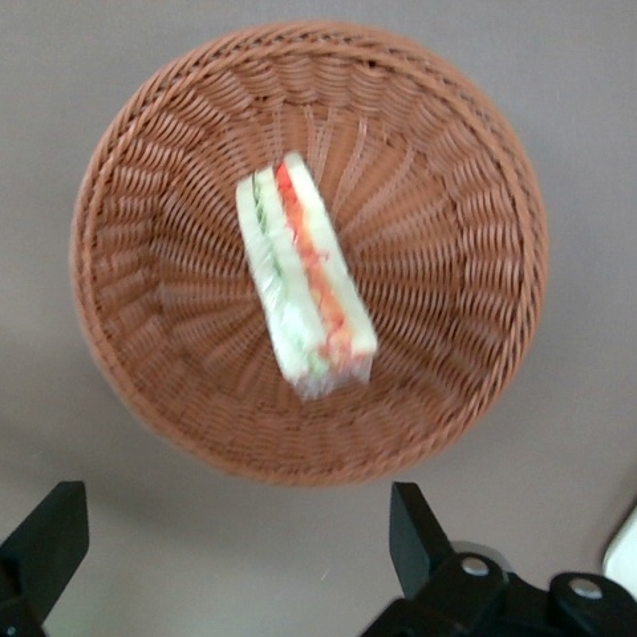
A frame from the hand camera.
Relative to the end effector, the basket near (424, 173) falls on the right.
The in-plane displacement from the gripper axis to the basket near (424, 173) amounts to 105 mm right and 121 mm up.
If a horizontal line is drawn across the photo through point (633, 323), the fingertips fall below it.
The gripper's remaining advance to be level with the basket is 189 mm.
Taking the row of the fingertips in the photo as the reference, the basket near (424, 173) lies above it.
